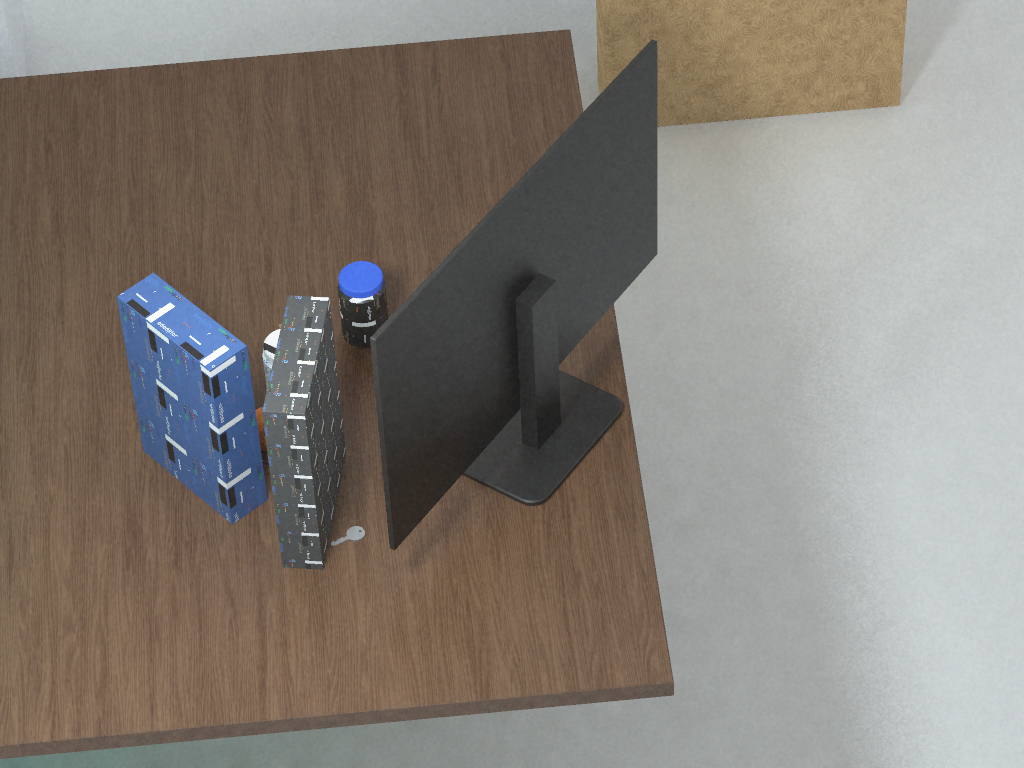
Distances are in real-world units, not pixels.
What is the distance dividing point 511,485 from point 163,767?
2.923 ft

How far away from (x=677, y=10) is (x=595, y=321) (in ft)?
4.35

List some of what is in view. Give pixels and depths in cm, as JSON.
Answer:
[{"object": "monitor", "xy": [521, 317], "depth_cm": 416.7}, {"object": "jar", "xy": [361, 302], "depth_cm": 441.6}]

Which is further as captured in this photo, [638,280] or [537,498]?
[638,280]

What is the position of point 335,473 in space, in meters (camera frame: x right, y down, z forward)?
(-0.228, 0.116, 4.277)

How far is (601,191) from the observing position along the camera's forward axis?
424.6 cm

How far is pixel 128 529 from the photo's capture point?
4282 mm

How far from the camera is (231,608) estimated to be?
4186mm

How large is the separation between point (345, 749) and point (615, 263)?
0.95m

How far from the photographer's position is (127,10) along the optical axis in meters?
6.05

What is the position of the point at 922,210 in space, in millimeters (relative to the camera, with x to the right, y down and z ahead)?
(698, -295, 5626)

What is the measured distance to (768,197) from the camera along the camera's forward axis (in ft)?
18.57

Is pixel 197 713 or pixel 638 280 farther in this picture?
pixel 638 280

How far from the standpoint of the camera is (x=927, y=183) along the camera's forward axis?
5670 mm

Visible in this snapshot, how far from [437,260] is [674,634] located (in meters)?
0.78

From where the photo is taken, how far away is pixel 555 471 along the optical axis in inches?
169.76

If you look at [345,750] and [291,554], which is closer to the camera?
[291,554]

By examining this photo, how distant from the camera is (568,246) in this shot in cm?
422.7
